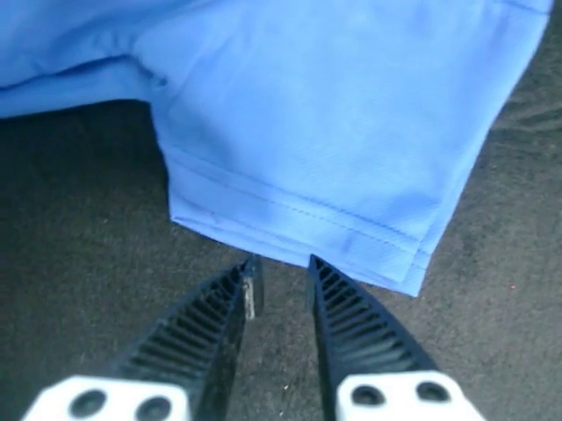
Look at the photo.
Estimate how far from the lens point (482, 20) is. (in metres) 0.137 m.
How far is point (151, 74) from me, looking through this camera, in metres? 0.142 m.
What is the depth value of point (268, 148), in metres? 0.144 m.
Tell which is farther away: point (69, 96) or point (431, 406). Point (69, 96).
